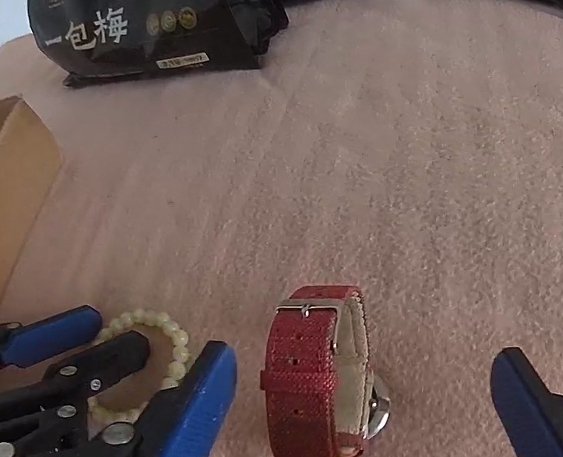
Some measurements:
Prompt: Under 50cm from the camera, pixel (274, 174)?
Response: yep

